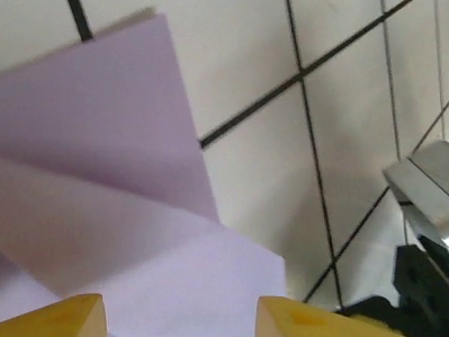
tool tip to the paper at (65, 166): 46 mm
